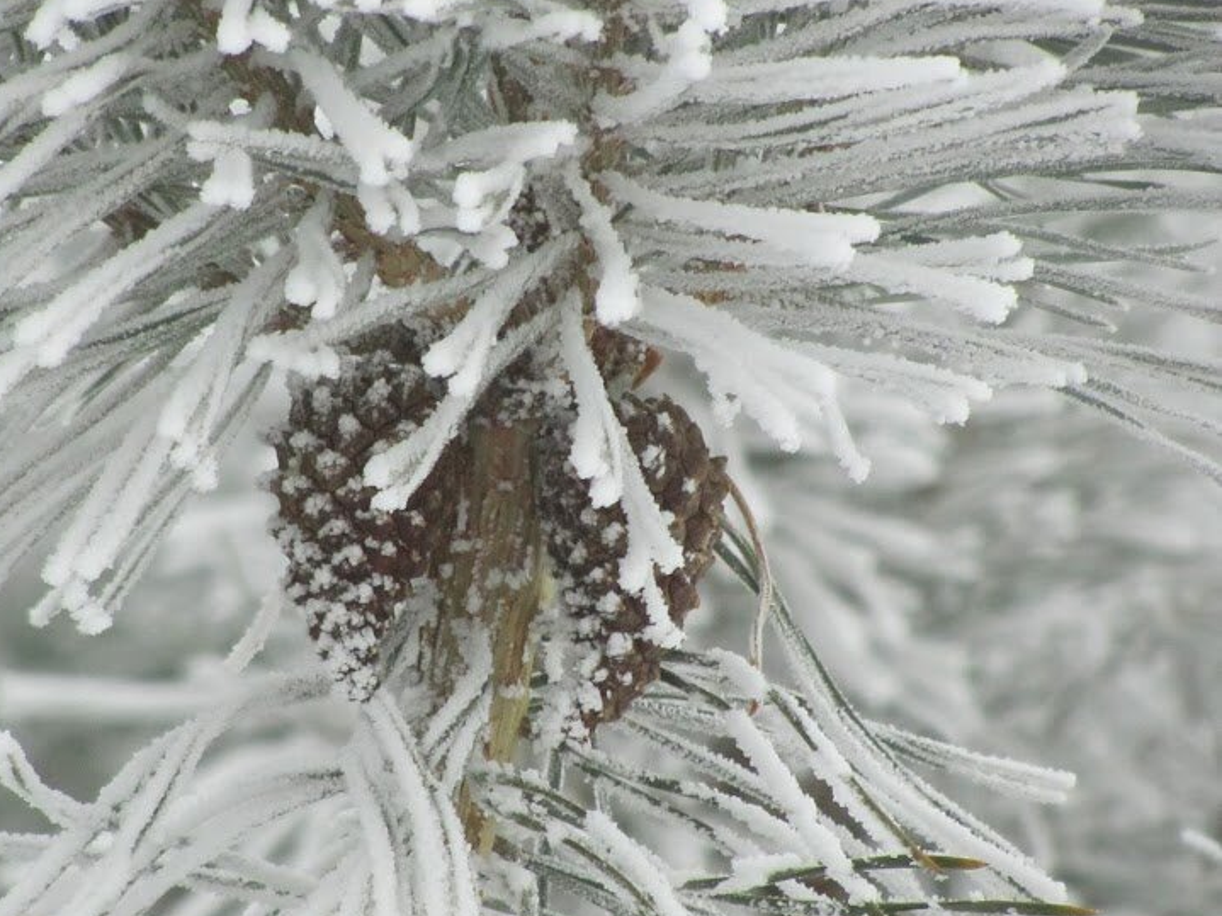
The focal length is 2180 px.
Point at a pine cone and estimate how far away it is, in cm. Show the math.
Location: (337, 505)
Endpoints: (350, 695), (367, 342)
Size in pixels = √((367 − 350)² + (695 − 342)²) = 353 px
True size ≈ 6.2 cm
Depth = focal length × true size / size in pixels = 2180 × 6.2 / 353 = 38.3 cm
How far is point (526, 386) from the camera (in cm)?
37.6
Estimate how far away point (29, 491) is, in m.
0.39
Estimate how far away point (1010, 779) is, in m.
0.41
